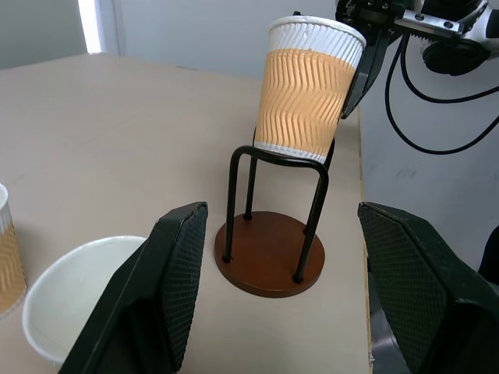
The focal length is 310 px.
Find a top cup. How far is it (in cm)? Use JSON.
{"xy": [314, 54], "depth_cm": 19.3}
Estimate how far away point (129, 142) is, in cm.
43.6
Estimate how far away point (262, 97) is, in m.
0.22
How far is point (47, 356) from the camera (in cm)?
13.7
